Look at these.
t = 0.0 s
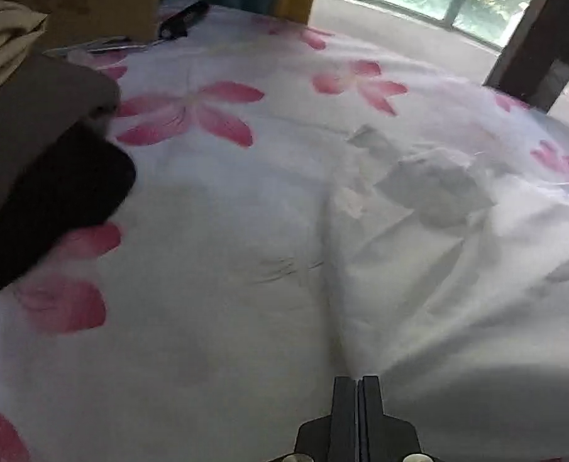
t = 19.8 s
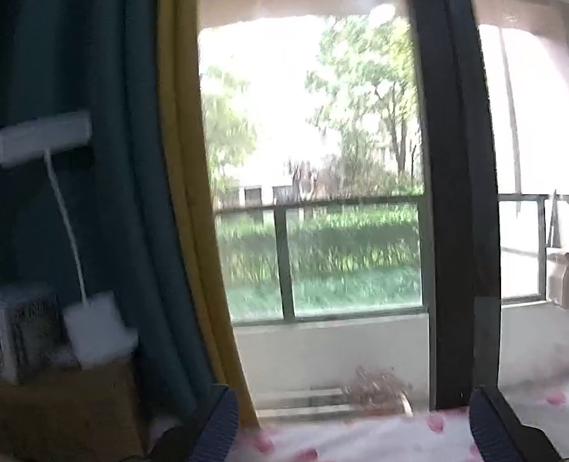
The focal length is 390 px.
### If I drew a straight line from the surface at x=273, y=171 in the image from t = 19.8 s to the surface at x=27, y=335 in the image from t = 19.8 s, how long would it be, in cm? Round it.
48 centimeters.

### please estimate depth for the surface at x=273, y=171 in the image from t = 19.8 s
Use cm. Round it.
67 centimeters.

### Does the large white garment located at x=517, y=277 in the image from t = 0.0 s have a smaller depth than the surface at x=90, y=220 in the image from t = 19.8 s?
Yes.

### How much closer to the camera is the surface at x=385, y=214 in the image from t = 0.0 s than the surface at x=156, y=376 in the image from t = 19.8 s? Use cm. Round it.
32 centimeters.

